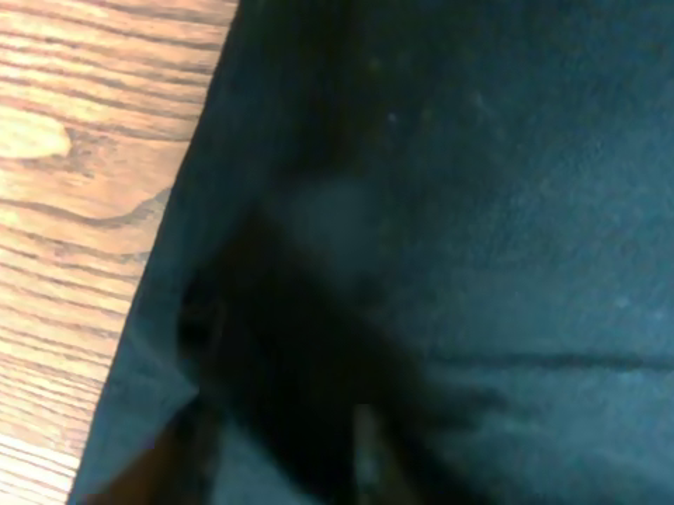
Q1. If the gripper moves 0.5 inches in the direction it points, is it still short of the dark cloth near (514, 211), or not?
A1. yes

Q2. To line the hand up with the dark cloth near (514, 211), how far left or right, and how far up or down?
A2. 2.0 inches to the right; 1.4 inches up

